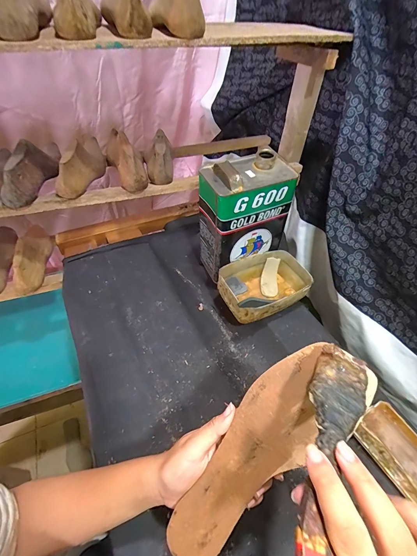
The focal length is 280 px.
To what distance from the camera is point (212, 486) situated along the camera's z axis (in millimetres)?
261

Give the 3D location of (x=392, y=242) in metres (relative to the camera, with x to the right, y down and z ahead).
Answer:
(0.374, -0.073, 0.564)

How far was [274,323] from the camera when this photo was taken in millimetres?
577

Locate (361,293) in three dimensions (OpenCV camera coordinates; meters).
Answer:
(0.361, 0.037, 0.652)

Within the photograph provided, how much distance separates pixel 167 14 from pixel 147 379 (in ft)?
1.90

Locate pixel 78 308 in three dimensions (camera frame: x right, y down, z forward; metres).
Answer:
(-0.267, 0.063, 0.567)

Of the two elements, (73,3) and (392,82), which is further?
(392,82)

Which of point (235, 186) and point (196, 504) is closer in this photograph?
point (196, 504)

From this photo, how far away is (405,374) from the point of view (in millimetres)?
613

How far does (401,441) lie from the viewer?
42.2 cm

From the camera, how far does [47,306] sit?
89.4 centimetres

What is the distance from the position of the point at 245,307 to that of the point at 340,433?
32.4 cm

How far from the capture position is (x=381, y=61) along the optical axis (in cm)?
53.7

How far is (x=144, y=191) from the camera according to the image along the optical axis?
57.1 cm

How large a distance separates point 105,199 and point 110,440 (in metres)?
0.43

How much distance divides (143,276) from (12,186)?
0.29 m

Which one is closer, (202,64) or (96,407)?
(96,407)

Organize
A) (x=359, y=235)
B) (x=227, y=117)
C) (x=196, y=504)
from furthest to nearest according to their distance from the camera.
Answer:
(x=227, y=117) → (x=359, y=235) → (x=196, y=504)

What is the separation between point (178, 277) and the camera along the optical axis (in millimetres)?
677

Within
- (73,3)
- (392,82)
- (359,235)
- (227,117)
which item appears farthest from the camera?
(227,117)

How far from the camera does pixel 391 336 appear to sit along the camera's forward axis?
62.6cm

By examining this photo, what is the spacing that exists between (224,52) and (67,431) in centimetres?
154.2

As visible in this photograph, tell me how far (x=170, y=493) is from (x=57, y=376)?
58.2 cm
